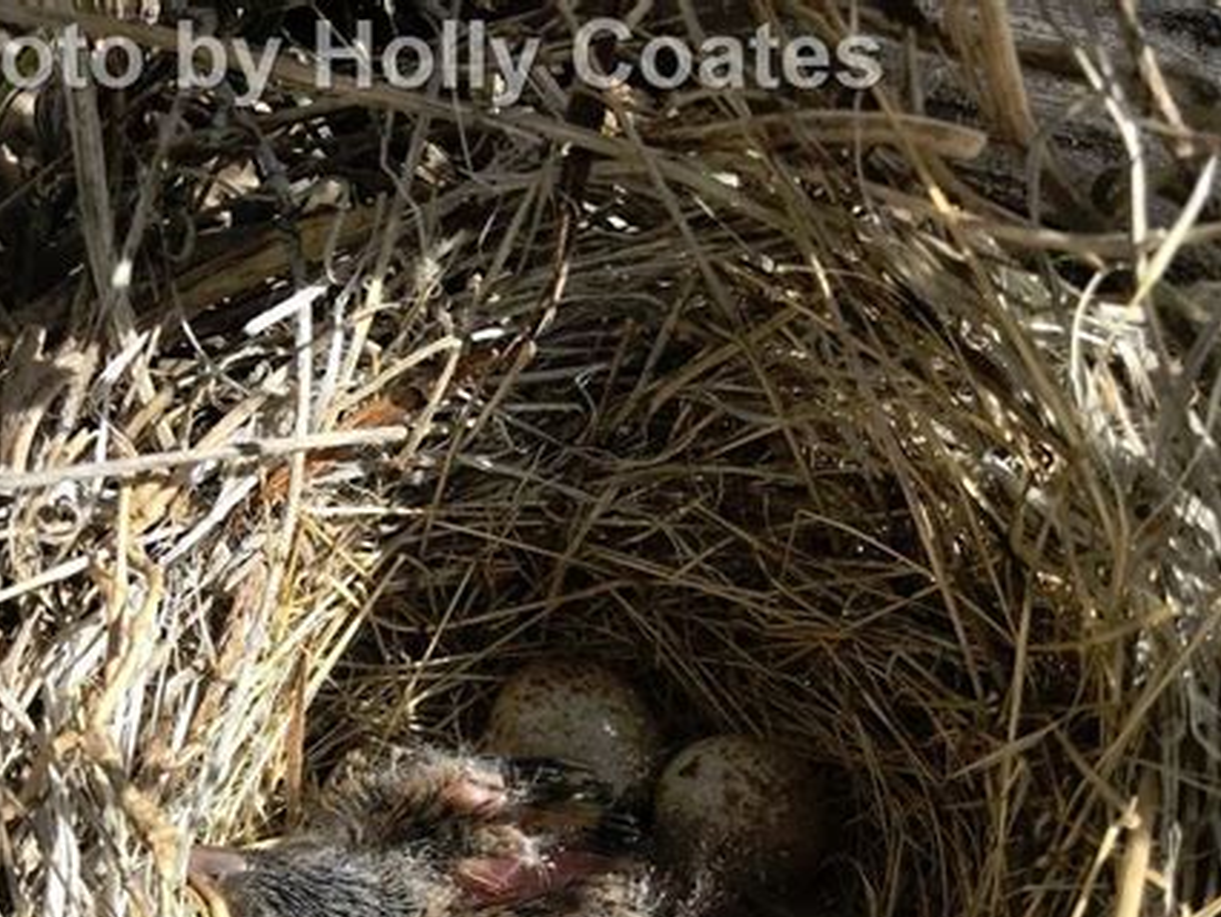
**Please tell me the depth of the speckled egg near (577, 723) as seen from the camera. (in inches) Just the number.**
12.0

